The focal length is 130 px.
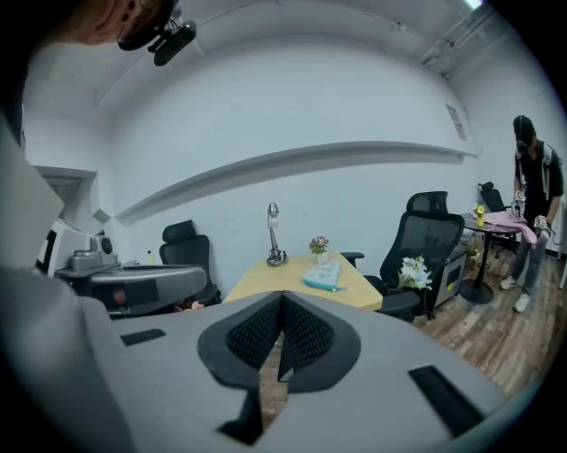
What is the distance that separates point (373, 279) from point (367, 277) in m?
0.050

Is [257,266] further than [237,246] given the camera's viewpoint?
No

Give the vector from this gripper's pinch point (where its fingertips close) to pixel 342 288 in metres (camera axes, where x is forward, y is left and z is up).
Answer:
(0.348, -0.230, -0.188)

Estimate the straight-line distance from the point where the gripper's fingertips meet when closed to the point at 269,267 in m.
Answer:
0.745

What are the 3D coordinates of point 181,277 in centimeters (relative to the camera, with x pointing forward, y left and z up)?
(9.3, 8.7, -4.4)

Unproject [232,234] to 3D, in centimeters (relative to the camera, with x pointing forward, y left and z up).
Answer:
(112.0, 44.4, -7.4)

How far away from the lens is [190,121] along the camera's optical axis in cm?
84.5

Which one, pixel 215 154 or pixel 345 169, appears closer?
pixel 215 154

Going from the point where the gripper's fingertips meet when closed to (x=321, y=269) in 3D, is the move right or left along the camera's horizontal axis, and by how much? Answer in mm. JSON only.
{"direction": "right", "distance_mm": 174}

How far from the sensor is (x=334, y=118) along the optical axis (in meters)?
0.858

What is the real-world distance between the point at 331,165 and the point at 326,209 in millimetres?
385

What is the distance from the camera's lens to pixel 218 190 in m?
1.078

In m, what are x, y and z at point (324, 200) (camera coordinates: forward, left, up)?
(1.078, -0.345, 0.211)

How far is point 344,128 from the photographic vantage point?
86.7cm

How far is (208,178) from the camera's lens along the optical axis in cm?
104.9

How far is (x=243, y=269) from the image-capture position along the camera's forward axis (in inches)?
45.50

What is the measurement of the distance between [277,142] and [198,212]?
2.988ft

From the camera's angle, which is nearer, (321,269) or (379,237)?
(321,269)

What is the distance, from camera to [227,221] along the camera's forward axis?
43.63 inches

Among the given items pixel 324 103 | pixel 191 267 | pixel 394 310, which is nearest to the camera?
pixel 191 267

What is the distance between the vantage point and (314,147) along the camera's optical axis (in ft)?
3.009

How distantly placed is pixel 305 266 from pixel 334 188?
709 mm

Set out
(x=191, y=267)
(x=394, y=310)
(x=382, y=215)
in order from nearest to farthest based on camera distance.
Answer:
1. (x=191, y=267)
2. (x=394, y=310)
3. (x=382, y=215)

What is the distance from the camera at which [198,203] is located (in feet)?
3.581

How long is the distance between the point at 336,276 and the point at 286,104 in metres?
1.234

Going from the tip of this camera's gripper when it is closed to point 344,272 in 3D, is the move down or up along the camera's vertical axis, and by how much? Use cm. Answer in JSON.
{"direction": "down", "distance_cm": 16.5}

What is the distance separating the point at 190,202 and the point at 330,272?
1.268 metres
